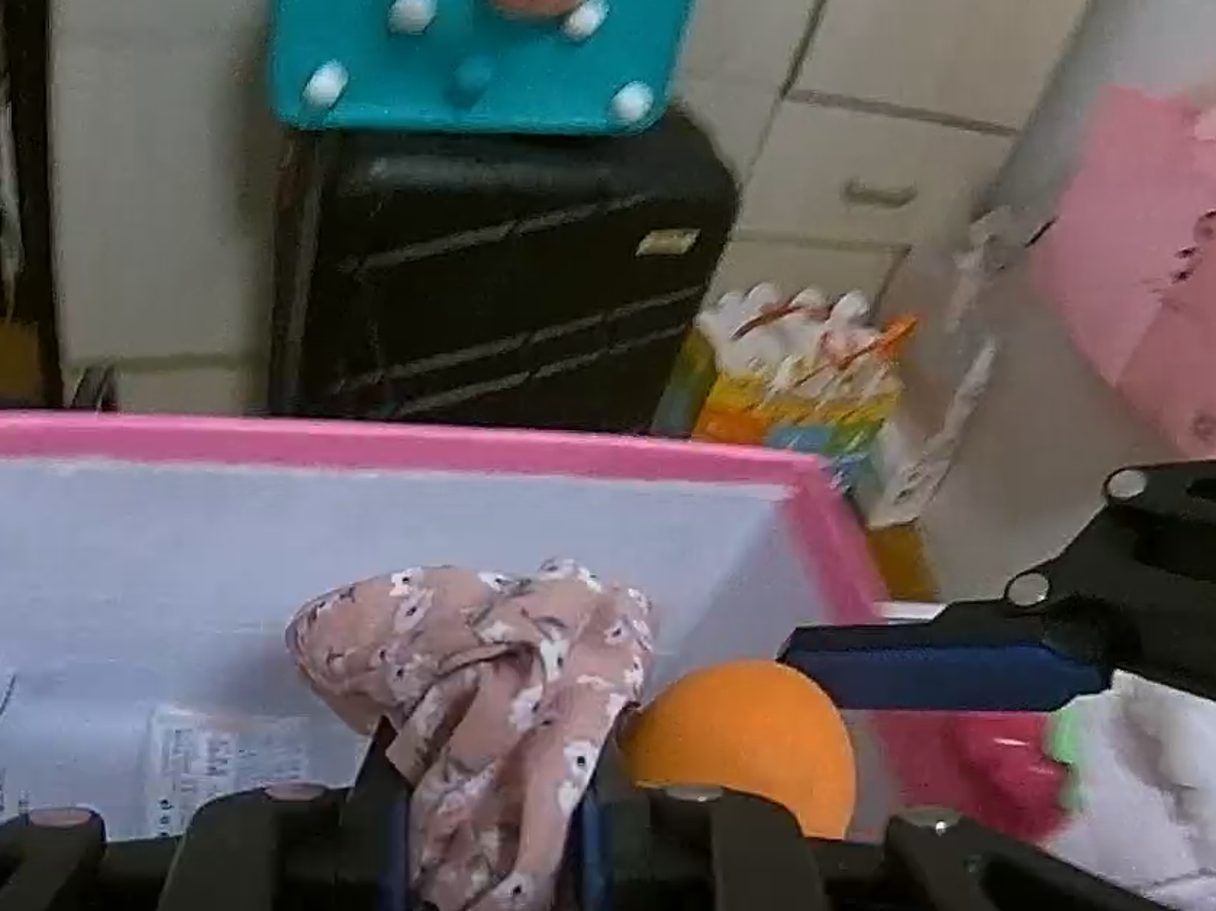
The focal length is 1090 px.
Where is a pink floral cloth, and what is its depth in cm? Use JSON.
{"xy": [494, 700], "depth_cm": 13.3}
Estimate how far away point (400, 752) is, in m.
0.132
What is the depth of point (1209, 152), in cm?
79.8
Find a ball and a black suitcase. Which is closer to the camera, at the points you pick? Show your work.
Ball: at (748, 750), depth ≈ 15.5 cm
Black suitcase: at (502, 280), depth ≈ 83.4 cm
Compare the depths: 15.5 < 83.4
Closer: ball
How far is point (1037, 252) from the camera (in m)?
1.018
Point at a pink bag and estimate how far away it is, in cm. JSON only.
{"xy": [1197, 280], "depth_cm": 81.9}
